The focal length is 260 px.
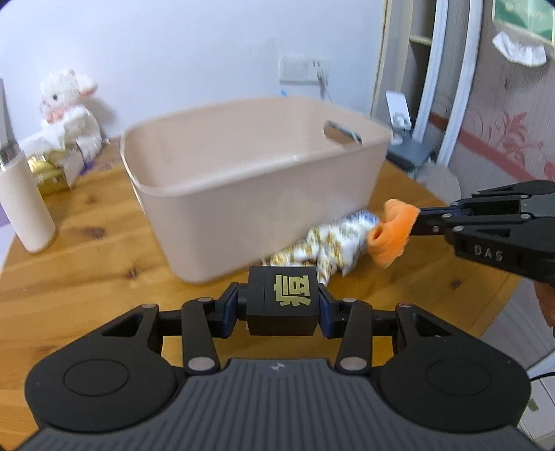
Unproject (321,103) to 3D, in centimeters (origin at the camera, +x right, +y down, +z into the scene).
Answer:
(6.9, -19.1, 37.0)

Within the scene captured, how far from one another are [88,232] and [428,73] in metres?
0.963

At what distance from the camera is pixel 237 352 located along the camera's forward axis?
193 mm

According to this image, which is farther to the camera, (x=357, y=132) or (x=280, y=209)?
(x=357, y=132)

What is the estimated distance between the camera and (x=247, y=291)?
0.434ft

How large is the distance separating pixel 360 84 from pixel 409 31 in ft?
1.022

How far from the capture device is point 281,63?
628 mm

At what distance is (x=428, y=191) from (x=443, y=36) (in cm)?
58.7

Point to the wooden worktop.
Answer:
(87, 278)

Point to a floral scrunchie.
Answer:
(323, 243)

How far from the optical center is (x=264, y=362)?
0.061 m

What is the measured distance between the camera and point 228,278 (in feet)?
0.822

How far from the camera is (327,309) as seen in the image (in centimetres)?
11.2

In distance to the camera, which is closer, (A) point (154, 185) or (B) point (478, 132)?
(A) point (154, 185)

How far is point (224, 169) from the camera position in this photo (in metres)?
0.388

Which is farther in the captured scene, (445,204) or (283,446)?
(445,204)

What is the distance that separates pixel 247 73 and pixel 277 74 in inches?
3.52

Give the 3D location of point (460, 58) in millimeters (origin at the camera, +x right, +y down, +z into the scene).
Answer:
(549, -500, 506)

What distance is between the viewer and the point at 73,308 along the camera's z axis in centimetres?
19.9

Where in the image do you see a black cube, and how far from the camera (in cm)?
(282, 305), 12.5 cm
